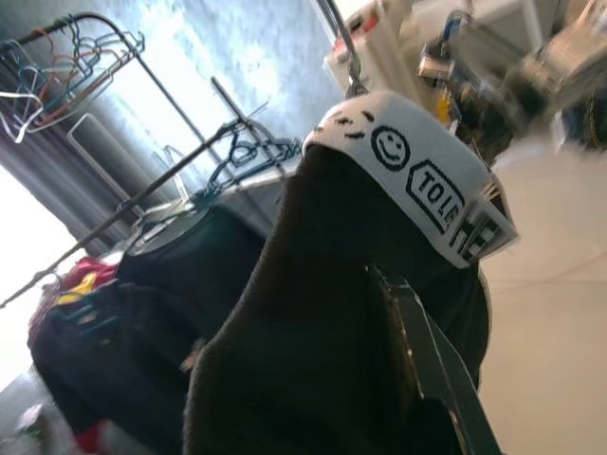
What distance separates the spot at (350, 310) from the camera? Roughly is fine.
about 101 mm
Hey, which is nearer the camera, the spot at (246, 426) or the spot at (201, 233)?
the spot at (246, 426)
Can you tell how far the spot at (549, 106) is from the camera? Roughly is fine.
about 302 mm
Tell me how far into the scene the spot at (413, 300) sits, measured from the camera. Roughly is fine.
about 85 mm
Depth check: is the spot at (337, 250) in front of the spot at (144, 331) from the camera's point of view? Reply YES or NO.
YES
